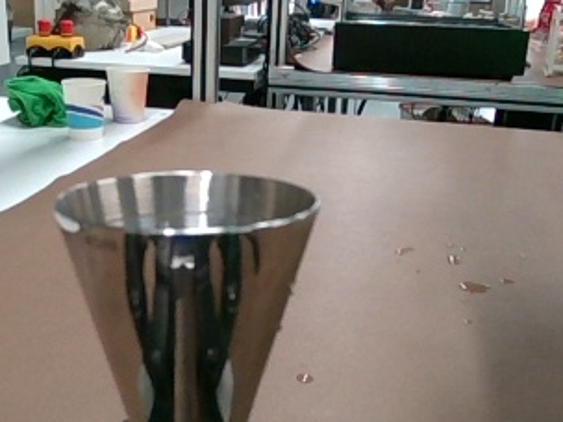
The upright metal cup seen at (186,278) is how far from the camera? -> 10.9 cm
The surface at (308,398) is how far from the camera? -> 42.8 cm
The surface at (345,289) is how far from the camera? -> 58.1 cm
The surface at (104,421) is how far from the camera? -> 39.1 cm
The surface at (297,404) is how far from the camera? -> 42.0 cm
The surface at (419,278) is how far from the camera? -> 61.1 cm
